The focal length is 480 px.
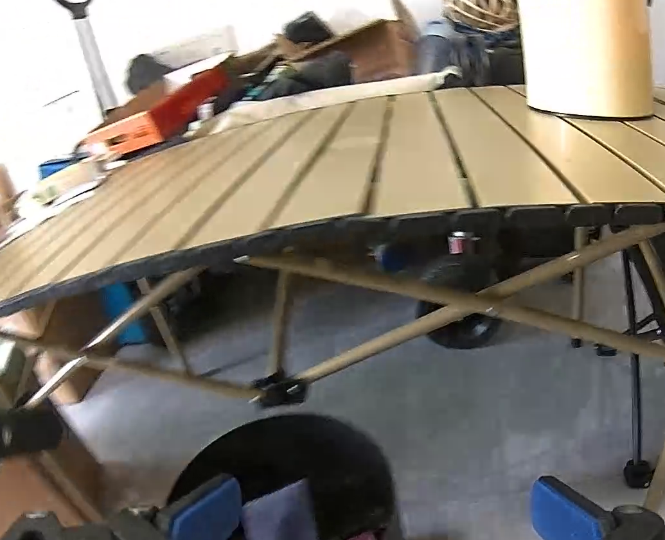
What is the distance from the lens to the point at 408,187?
296 millimetres

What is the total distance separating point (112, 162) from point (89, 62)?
1.272ft

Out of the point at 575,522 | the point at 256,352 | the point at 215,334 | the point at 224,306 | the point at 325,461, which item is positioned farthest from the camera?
the point at 224,306

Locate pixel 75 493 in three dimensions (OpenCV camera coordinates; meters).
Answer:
(-0.416, 0.321, 0.611)

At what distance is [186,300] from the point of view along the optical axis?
99.7 cm

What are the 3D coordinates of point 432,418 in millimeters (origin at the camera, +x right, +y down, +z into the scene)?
(170, 252, 776)

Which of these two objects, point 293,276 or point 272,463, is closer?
point 272,463

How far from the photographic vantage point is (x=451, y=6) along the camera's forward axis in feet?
3.438

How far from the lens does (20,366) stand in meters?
0.677

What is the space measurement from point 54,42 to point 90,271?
1.453m

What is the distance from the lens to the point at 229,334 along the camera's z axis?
118.6 centimetres

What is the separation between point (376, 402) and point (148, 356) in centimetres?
67.0

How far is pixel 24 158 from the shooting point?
1457 millimetres

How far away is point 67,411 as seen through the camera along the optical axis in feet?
3.507

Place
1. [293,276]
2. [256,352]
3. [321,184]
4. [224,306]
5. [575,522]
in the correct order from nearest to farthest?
1. [575,522]
2. [321,184]
3. [293,276]
4. [256,352]
5. [224,306]

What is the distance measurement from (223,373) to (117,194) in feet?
1.906

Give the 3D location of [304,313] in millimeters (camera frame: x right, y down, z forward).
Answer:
(-70, 107, 1186)

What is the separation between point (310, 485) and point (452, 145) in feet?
1.292

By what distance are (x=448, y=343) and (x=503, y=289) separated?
1.870 feet

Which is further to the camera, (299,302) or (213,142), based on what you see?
(299,302)

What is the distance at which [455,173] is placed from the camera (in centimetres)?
30.7

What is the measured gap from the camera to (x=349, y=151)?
427 mm

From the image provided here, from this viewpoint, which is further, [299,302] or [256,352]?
[299,302]
